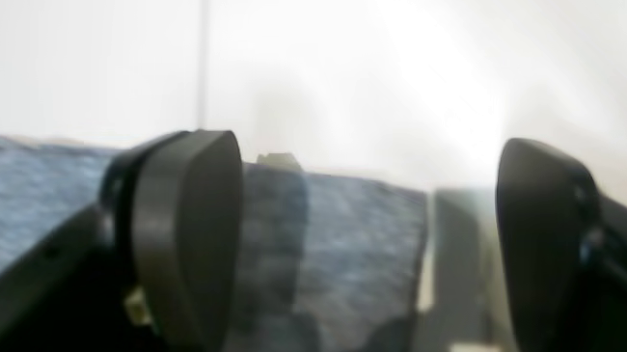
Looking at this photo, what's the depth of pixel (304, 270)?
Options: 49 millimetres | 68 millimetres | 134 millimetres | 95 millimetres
134 millimetres
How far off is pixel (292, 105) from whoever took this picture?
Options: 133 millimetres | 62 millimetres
133 millimetres
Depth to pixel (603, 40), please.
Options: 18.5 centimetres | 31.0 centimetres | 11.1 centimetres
11.1 centimetres
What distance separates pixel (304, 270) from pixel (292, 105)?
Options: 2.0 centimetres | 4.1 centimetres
4.1 centimetres
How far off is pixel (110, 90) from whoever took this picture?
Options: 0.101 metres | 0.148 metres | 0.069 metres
0.148 metres
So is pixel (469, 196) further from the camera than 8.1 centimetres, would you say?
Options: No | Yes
Yes
